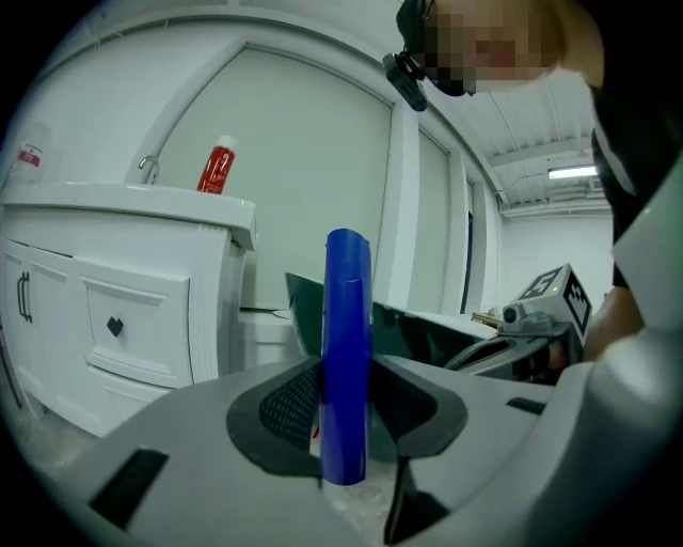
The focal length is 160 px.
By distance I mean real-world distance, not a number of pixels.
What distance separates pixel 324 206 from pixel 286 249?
0.364 meters

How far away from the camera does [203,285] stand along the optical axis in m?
0.211

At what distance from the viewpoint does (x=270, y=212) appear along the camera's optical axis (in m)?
0.815

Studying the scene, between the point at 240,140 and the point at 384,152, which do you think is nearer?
the point at 240,140

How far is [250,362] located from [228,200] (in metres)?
0.752

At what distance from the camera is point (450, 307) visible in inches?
61.45

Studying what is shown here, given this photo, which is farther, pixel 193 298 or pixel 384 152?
pixel 384 152

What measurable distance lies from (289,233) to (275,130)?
693mm

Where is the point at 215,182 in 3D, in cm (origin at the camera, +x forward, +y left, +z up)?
(26.9, 28.0, 20.3)

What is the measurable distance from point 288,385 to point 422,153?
83.65 inches

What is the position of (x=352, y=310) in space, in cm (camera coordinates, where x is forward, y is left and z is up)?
(9.3, -0.6, -2.1)

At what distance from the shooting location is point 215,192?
0.906 feet

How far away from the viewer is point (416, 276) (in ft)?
4.570

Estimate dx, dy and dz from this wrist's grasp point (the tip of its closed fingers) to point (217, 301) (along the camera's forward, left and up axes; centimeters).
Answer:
(11.5, 21.6, 0.9)

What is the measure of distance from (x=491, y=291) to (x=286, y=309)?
3040mm

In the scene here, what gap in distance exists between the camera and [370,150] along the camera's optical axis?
1.114 m

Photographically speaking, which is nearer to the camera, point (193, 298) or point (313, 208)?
point (193, 298)

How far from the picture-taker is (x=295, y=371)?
7.6cm

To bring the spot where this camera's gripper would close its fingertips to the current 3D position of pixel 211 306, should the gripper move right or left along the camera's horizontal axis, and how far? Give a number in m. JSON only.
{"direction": "left", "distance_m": 0.224}

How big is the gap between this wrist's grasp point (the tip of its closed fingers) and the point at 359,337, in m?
0.026

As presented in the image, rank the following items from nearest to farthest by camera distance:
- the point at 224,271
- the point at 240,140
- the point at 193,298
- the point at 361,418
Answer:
1. the point at 361,418
2. the point at 193,298
3. the point at 224,271
4. the point at 240,140

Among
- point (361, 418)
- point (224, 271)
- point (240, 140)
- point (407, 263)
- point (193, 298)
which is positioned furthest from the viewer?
point (407, 263)

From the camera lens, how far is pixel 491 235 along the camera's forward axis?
2028 millimetres

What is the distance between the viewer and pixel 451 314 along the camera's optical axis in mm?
1541

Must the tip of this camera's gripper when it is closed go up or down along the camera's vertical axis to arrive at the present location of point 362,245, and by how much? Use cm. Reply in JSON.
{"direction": "up", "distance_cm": 7.3}

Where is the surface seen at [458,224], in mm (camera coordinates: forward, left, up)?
(1579, -1325, 574)

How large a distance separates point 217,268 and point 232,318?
467mm
